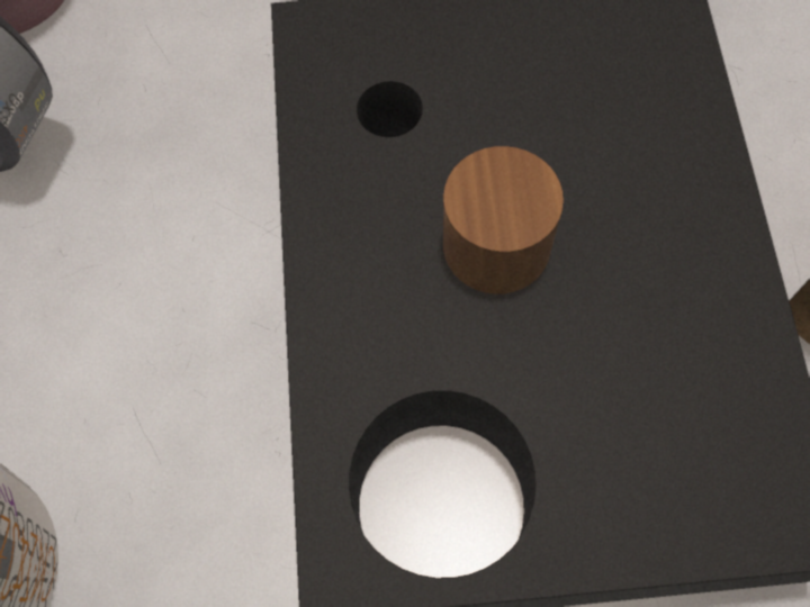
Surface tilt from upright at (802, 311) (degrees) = 0 deg
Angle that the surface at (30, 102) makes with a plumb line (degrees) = 5 deg
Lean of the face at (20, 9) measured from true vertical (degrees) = 11 deg
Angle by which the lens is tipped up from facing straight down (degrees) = 22 deg
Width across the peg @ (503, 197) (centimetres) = 3.4 centimeters
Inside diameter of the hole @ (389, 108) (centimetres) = 2.2 centimeters
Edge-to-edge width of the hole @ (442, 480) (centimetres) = 5.3 centimeters
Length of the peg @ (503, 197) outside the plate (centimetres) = 3.1 centimeters
